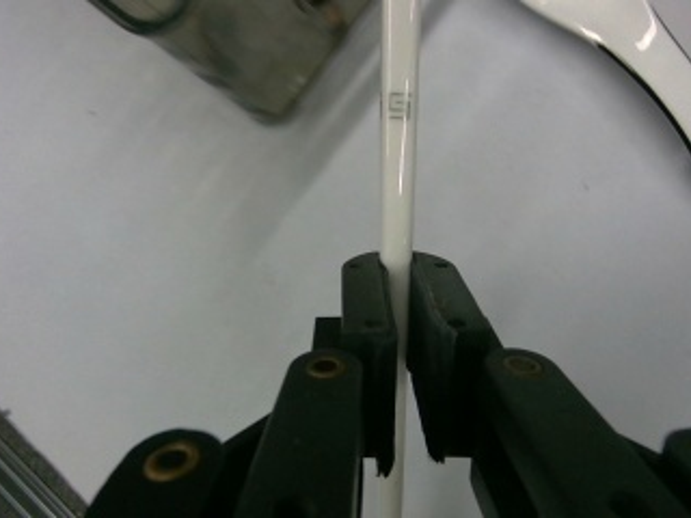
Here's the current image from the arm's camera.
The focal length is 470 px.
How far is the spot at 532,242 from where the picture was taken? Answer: The spot at 532,242 sits 6.2 in from the camera.
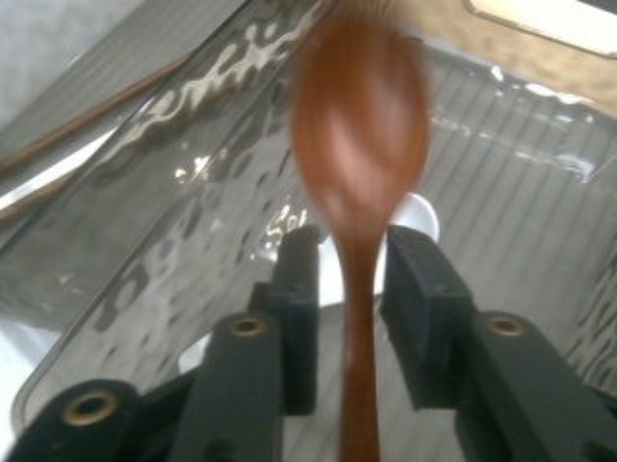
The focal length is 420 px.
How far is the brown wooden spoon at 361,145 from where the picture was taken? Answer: The brown wooden spoon at 361,145 sits 4.4 in from the camera.
